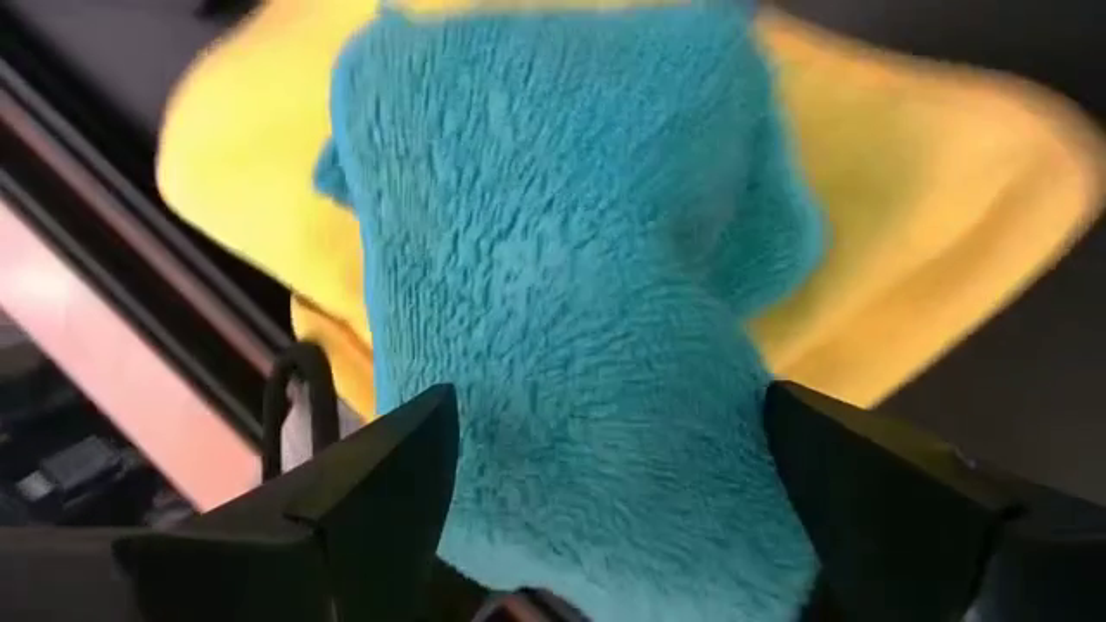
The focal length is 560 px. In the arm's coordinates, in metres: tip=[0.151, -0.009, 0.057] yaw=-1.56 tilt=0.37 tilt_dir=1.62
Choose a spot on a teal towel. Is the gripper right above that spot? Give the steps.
Teal towel: pixel (571, 296)
Where the gripper would land: (609, 414)
Offset right in the picture ≈ -0.010 m
Offset up in the picture ≈ 0.021 m
Picture right, in the arm's axes = (cos(yaw), sin(yaw)) = (cos(-1.56), sin(-1.56)) = (0.011, -1.000)
Picture up, in the arm's axes = (-sin(yaw), cos(yaw)) = (1.000, 0.011)
Move = offset right · picture right + offset up · picture up = -0.010 · (0.011, -1.000) + 0.021 · (1.000, 0.011) = (0.021, 0.010) m
New position = tip + move = (0.151, -0.009) + (0.021, 0.010) = (0.172, 0.001) m
Length of the move = √(0.021² + 0.010²) = 0.023 m
Lined up (within 0.02 m)? 0.023 ≥ 0.02, so no
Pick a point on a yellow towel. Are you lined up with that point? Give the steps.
Yellow towel: pixel (899, 242)
Where the gripper would land: (609, 414)
Offset right in the picture ≈ 0.054 m
Offset up in the picture ≈ 0.025 m
Picture right, in the arm's axes = (cos(yaw), sin(yaw)) = (cos(-1.56), sin(-1.56)) = (0.011, -1.000)
Picture up, in the arm's axes = (-sin(yaw), cos(yaw)) = (1.000, 0.011)
Move = offset right · picture right + offset up · picture up = 0.054 · (0.011, -1.000) + 0.025 · (1.000, 0.011) = (0.026, -0.054) m
New position = tip + move = (0.151, -0.009) + (0.026, -0.054) = (0.177, -0.063) m
Length of the move = √(0.026² + (-0.054)²) = 0.060 m
Lined up (within 0.02 m)? 0.060 ≥ 0.02, so no
